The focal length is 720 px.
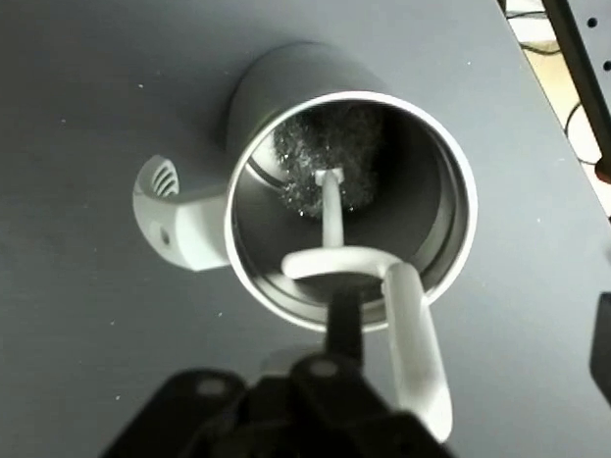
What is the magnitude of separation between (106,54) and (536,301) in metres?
0.332

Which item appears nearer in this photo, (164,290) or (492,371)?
(164,290)

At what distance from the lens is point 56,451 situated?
1.706 ft

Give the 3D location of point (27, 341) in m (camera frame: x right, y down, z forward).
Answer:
(-0.185, 0.076, 0.493)

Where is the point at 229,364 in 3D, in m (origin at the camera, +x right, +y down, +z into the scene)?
(-0.053, 0.095, 0.508)

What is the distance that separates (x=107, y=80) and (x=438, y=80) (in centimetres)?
20.4

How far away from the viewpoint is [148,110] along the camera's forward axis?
452 mm

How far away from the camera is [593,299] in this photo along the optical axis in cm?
51.0

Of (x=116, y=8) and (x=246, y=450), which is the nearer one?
(x=246, y=450)

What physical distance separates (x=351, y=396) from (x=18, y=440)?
1.534 ft

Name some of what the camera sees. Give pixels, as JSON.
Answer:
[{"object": "white brush", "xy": [364, 261]}]

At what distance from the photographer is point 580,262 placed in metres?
0.501

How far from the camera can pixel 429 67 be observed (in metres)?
0.454

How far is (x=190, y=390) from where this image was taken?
0.115m

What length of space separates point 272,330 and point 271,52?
188 millimetres

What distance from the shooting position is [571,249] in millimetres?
498

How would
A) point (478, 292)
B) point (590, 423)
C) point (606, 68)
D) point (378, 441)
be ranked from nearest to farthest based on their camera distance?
point (378, 441), point (606, 68), point (478, 292), point (590, 423)

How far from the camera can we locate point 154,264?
1.578 ft
